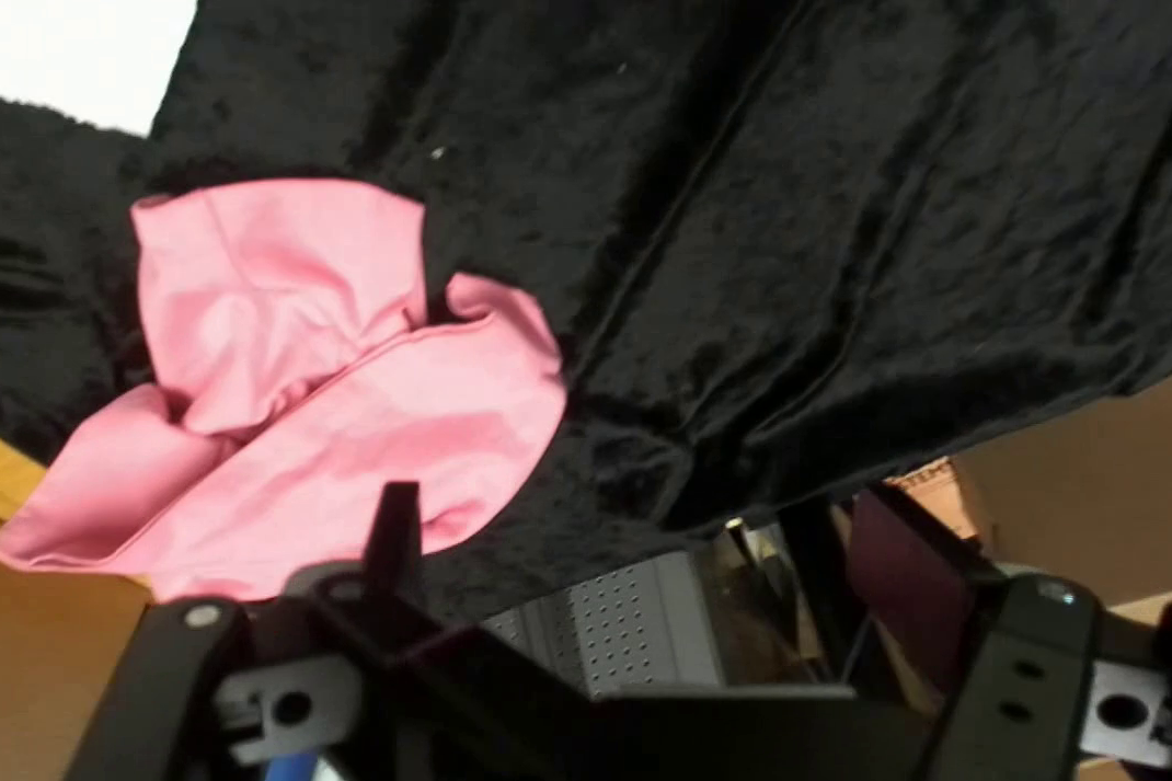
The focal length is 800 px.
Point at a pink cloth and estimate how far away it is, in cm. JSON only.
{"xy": [321, 398], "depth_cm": 36.7}
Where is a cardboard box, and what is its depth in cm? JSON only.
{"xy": [19, 633], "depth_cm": 44.2}
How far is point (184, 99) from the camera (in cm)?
29.8
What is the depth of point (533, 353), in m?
0.351
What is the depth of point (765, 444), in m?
0.412
